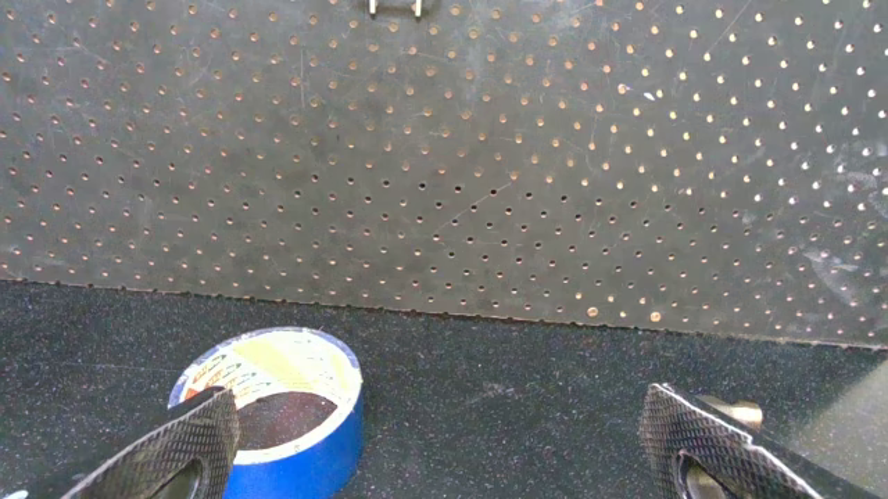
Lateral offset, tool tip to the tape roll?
Left 3.9 in
